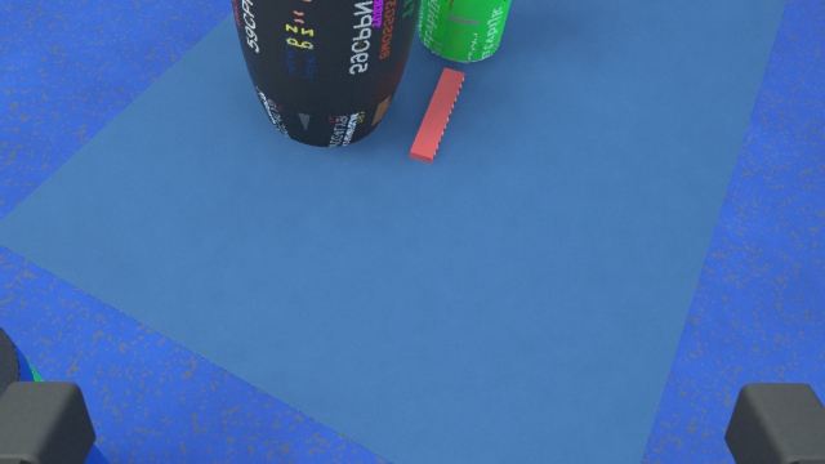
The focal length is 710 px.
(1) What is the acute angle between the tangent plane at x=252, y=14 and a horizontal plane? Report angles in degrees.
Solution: 89 degrees
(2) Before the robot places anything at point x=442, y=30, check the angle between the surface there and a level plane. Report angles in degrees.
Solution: 90 degrees
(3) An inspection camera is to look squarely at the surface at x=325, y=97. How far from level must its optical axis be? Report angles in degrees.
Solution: 6 degrees
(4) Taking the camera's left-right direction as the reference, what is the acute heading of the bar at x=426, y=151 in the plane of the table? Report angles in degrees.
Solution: 73 degrees
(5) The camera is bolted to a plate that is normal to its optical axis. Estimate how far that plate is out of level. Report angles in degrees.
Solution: 35 degrees
